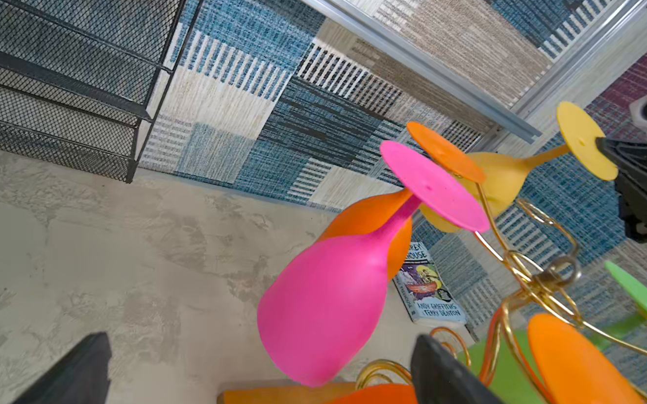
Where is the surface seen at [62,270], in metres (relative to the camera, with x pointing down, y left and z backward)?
(0.079, 0.317, -0.358)

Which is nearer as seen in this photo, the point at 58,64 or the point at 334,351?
the point at 334,351

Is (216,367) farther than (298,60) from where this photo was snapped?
No

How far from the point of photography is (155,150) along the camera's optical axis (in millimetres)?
558

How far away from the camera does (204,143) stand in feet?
1.949

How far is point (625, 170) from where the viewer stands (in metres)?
0.359

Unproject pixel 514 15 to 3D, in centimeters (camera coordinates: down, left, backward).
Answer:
(-33.3, -35.2, -67.1)

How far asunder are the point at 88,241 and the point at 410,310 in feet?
2.024

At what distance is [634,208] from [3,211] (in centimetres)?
68.7

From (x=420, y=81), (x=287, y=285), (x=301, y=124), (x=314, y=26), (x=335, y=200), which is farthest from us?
(x=335, y=200)

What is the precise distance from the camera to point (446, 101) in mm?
775

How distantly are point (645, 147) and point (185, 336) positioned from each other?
0.518 meters

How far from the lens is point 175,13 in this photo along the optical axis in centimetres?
41.2

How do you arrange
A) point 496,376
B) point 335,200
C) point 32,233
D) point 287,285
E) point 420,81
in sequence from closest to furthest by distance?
point 287,285 < point 496,376 < point 32,233 < point 420,81 < point 335,200

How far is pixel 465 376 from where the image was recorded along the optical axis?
8.9cm

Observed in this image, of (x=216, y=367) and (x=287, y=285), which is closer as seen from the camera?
(x=287, y=285)

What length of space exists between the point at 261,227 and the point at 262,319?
367mm

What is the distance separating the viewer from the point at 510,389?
29.6 cm

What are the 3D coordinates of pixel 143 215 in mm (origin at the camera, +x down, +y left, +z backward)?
(21, 285, -481)

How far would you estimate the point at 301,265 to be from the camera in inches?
10.31

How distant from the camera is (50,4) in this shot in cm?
35.1

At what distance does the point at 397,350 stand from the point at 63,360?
647 millimetres

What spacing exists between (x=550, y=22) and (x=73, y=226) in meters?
0.923
